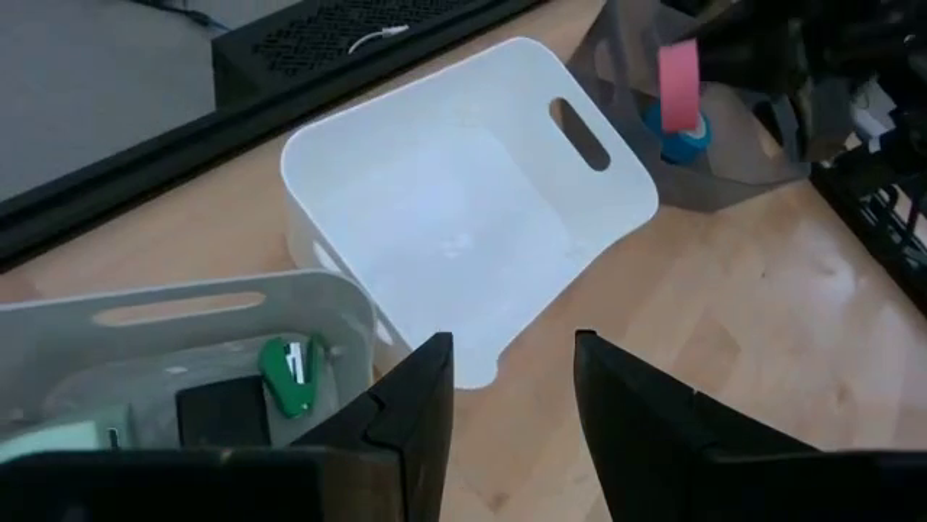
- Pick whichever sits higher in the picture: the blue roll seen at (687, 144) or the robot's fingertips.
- The blue roll seen at (687, 144)
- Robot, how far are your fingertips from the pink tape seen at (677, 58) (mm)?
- 310 mm
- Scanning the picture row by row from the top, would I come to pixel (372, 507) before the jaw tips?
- No
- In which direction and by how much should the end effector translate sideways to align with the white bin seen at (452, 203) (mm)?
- Left: 21 mm
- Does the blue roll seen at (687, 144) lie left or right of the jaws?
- Right
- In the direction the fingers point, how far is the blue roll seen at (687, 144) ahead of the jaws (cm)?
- 34.2 cm
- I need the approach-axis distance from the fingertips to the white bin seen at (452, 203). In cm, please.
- 22.0 cm
